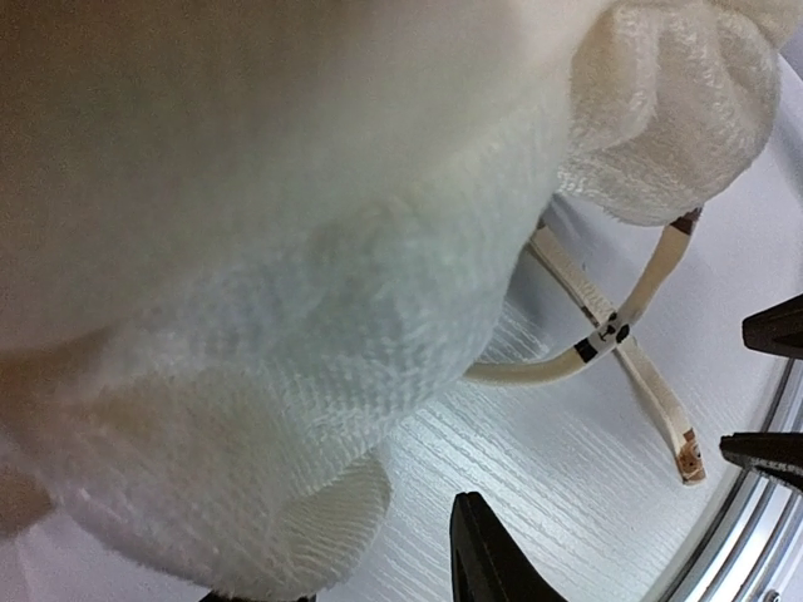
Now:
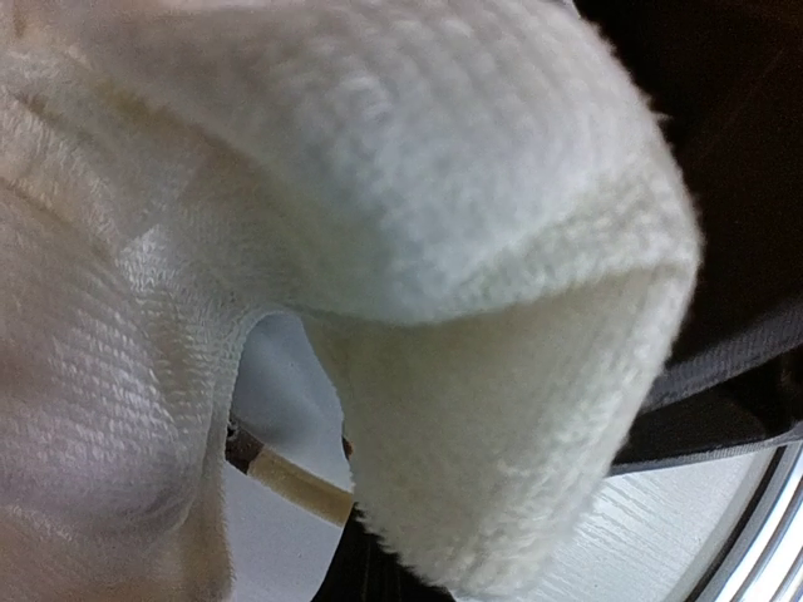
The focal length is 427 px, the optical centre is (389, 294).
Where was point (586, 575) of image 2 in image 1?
[626, 518]
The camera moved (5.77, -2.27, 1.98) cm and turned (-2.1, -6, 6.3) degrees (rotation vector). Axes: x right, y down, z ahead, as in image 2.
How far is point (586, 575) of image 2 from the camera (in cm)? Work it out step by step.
In image 1: (626, 518)
Lens distortion: too large to triangulate
Estimated depth ≈ 12.3 cm
